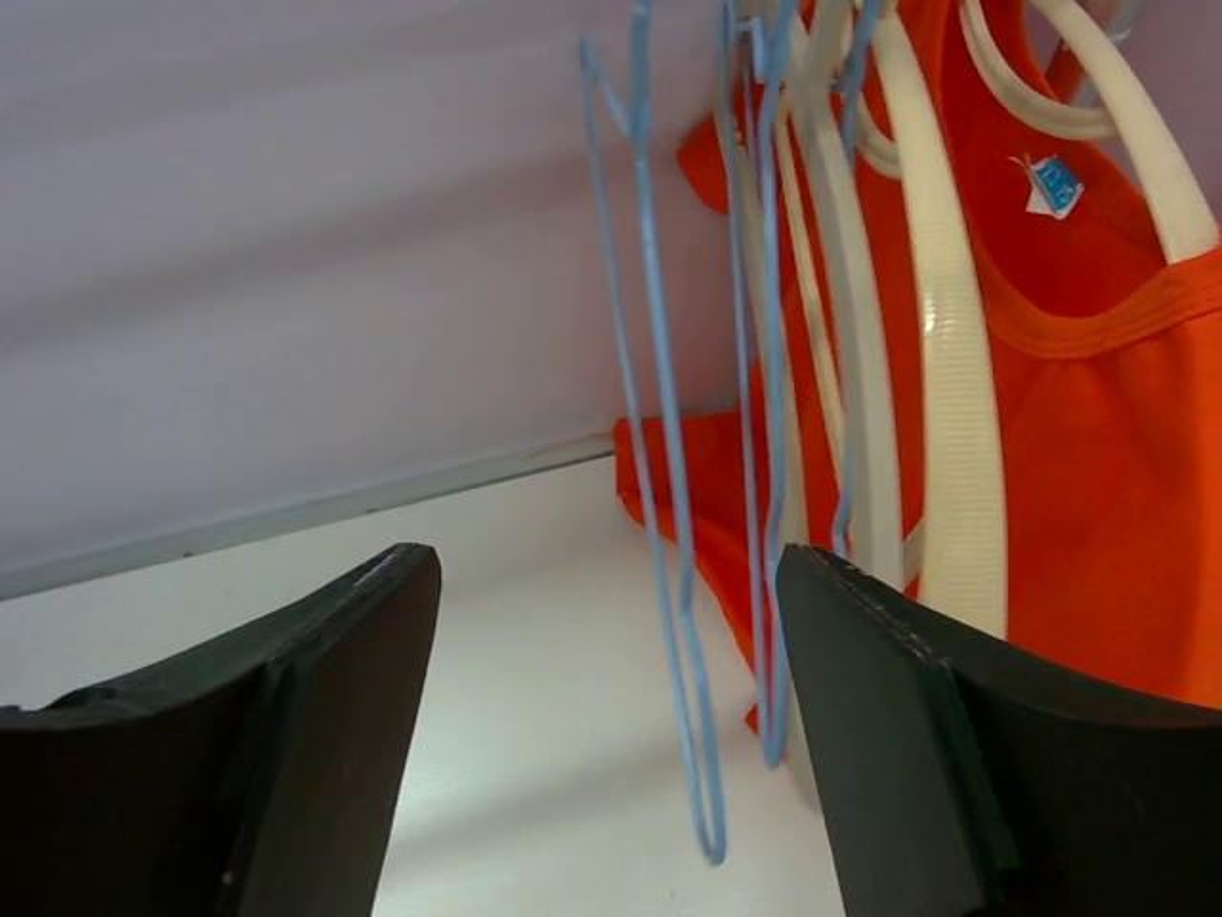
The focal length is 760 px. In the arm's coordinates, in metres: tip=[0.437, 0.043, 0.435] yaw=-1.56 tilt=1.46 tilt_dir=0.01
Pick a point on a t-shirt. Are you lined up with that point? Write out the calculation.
T-shirt: pixel (1104, 335)
Going straight down, the gripper lands at: (611, 854)
Gap right in the image ≈ 0.147 m
Gap up in the image ≈ 0.086 m
Image right, in the arm's axes = (cos(yaw), sin(yaw)) = (cos(-1.56), sin(-1.56)) = (0.011, -1.000)
Image up, in the arm's axes = (-sin(yaw), cos(yaw)) = (1.000, 0.011)
Move = gap right · image right + gap up · image up = 0.147 · (0.011, -1.000) + 0.086 · (1.000, 0.011) = (0.088, -0.146) m
Target = tip + move = (0.437, 0.043) + (0.088, -0.146) = (0.525, -0.103) m
Distance to move = √(0.088² + (-0.146)²) = 0.170 m
Lined up (within 0.02 m)? 0.170 ≥ 0.02, so no
